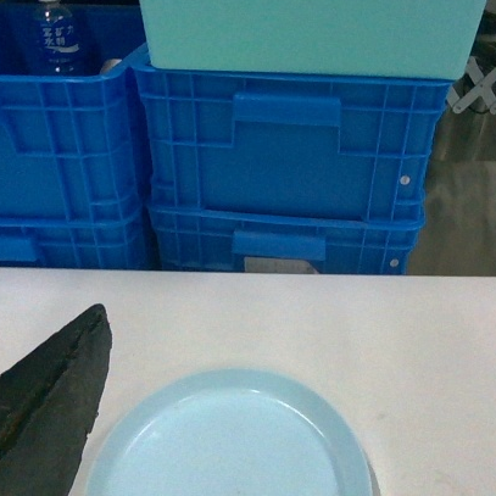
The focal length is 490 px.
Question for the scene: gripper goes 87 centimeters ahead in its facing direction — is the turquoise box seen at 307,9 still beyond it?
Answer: no
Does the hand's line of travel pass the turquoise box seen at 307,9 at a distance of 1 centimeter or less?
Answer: no
